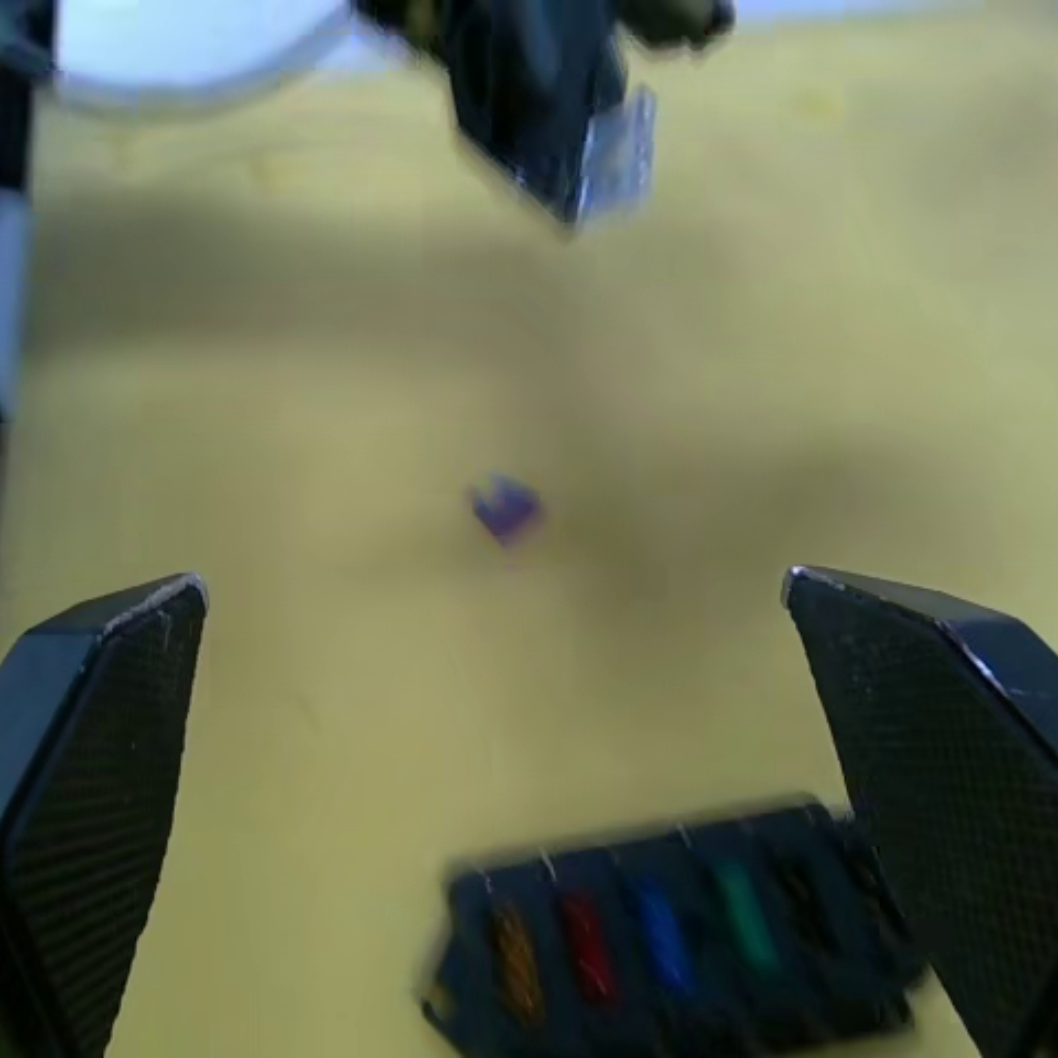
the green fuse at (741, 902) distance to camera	17.1cm
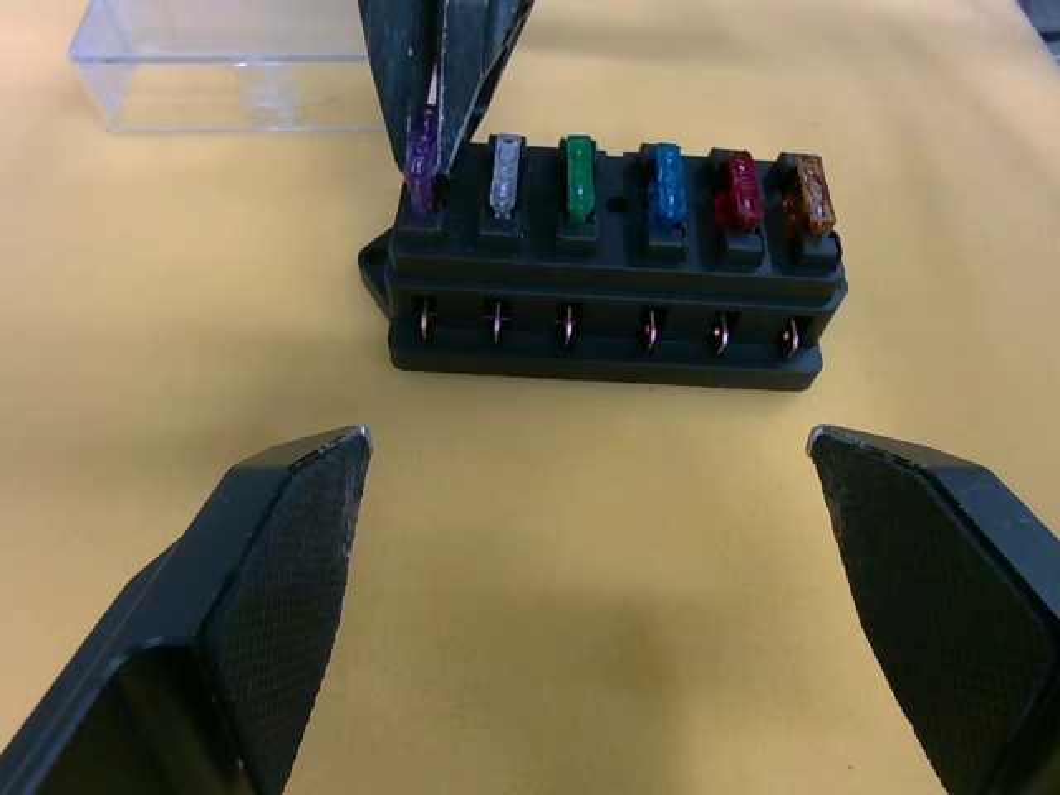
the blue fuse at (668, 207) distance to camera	12.6cm
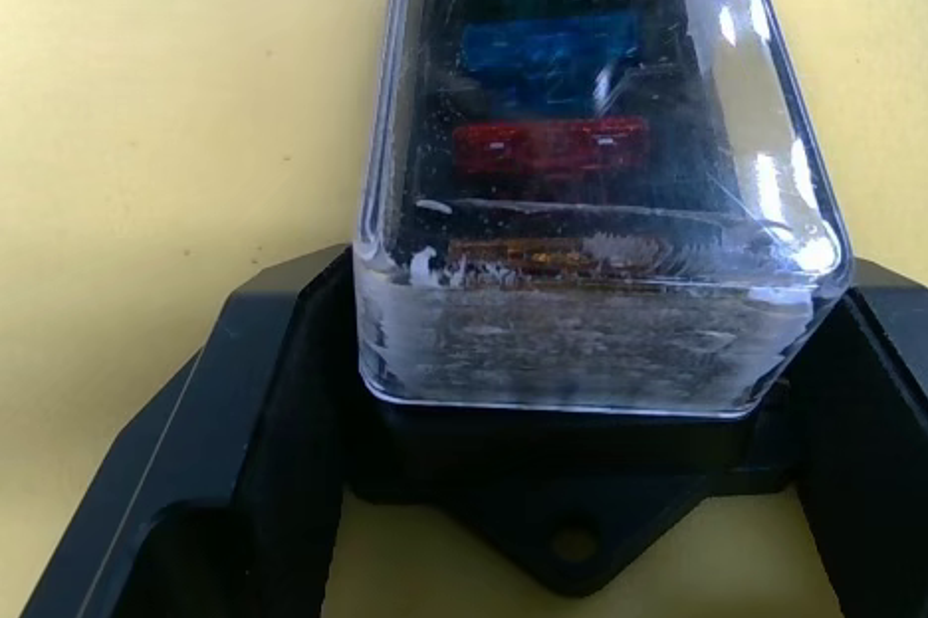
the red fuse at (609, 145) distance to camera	7.0cm
